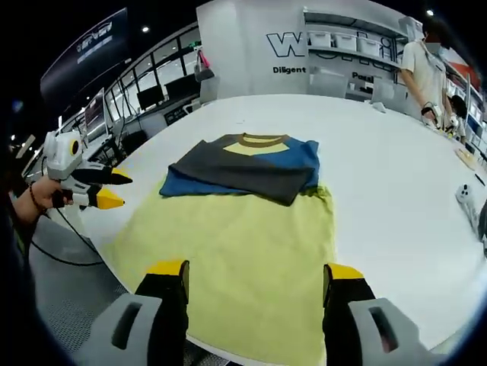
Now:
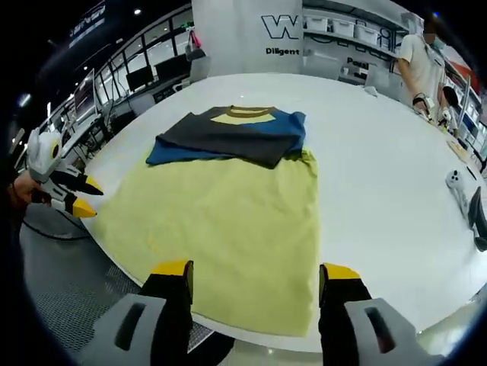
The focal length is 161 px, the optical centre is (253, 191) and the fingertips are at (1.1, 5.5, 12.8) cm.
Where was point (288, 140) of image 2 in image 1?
[303, 175]
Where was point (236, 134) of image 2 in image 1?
[250, 167]
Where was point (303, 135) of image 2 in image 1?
[318, 166]
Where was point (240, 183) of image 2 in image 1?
[256, 221]
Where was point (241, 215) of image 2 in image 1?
[258, 256]
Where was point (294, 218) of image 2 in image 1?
[310, 258]
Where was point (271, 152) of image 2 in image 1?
[287, 189]
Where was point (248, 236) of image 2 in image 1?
[265, 277]
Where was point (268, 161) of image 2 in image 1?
[284, 198]
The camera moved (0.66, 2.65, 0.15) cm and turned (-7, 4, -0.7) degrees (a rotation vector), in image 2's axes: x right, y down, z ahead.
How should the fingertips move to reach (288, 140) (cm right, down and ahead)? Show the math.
Same point in image 1: (303, 175)
Lens distortion: too large to triangulate
Estimated depth: about 25.9 cm
Right of the camera: about 5.9 cm
Down from the camera: about -8.5 cm
From the fingertips = (right, down, depth) - fingertips = (5.9, -8.5, 25.9) - (1.1, 5.5, 12.8) = (4.8, -14.0, 13.1) cm
Would closing now pinch that exact spot? no
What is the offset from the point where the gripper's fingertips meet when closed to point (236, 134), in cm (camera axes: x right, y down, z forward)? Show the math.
Same point in image 1: (250, 167)
Lens distortion: too large to triangulate
Estimated depth: about 29.3 cm
Right of the camera: about -3.2 cm
Down from the camera: about -10.8 cm
From the fingertips = (right, down, depth) - fingertips = (-3.2, -10.8, 29.3) - (1.1, 5.5, 12.8) = (-4.3, -16.3, 16.5) cm
Would closing now pinch that exact spot? no
